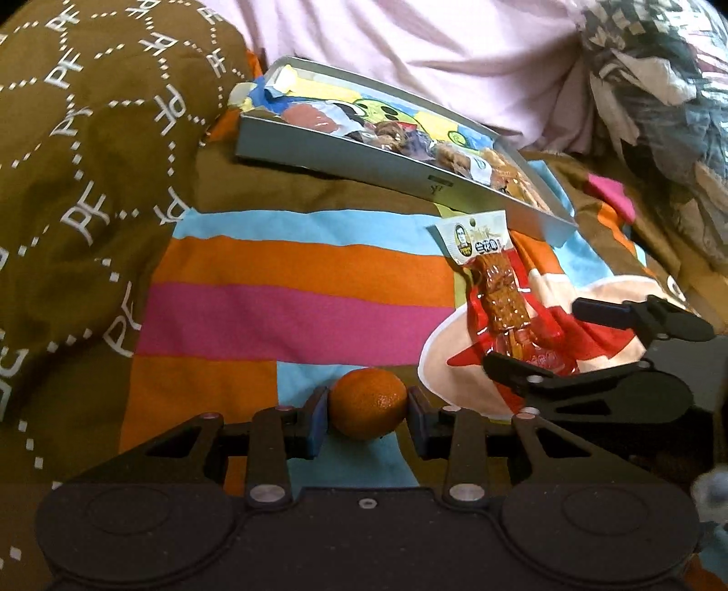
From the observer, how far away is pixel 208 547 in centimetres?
4.1

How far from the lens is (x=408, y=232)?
24.8cm

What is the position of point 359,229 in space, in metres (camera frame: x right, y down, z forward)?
(-0.006, -0.059, 0.235)

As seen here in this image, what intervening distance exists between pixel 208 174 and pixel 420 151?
0.186m

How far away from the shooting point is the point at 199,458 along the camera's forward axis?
69 mm

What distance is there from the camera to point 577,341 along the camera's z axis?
25.6cm

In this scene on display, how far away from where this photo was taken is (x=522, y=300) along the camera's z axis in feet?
0.829

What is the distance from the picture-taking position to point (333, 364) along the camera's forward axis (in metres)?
0.178

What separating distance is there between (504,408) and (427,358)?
6.3 centimetres

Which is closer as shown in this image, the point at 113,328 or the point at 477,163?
the point at 113,328

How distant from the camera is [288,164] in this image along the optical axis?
0.246 metres

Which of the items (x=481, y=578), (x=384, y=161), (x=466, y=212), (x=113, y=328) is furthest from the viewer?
(x=466, y=212)

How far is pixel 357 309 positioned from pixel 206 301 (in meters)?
0.086

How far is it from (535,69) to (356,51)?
336 millimetres

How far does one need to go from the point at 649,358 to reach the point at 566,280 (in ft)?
0.558

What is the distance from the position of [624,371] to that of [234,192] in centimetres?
27.6

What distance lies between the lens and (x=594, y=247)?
332mm

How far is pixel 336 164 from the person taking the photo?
0.249m

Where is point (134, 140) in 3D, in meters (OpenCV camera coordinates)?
(-0.140, -0.105, 0.150)

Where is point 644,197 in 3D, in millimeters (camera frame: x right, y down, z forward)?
(466, -195, 407)

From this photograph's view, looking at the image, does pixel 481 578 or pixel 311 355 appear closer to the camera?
pixel 481 578

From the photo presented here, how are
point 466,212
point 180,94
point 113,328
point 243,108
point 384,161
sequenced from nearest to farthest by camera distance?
point 113,328, point 180,94, point 243,108, point 384,161, point 466,212

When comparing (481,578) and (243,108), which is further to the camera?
(243,108)
